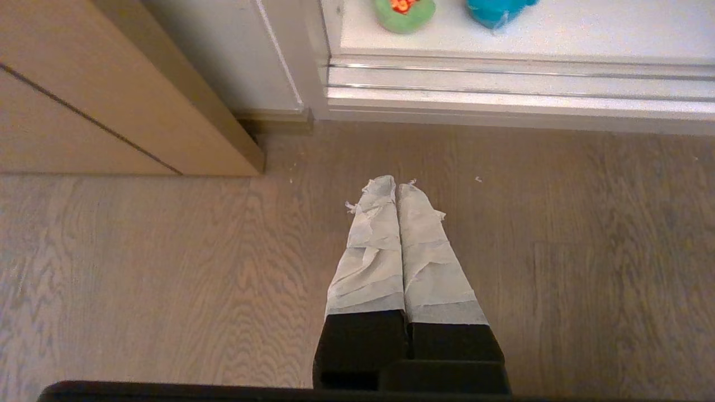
<question>What's the depth to pixel <107, 325>? (in metres)</question>
<answer>0.648</answer>
<question>As seen in the photo, which lies farther from the camera: pixel <234, 92> or pixel <17, 72>?</question>
<answer>pixel <234, 92></answer>
<question>Tell me if pixel <38, 230> is nearer to the camera than 0.34 m. Reply YES or NO.</question>
<answer>NO</answer>
<question>Guess how far pixel <516, 158> is from the lens. (in metres)</question>
<answer>0.683</answer>
<question>Find the distance between pixel <442, 177> and the camera. (in metres)</question>
<answer>0.680</answer>
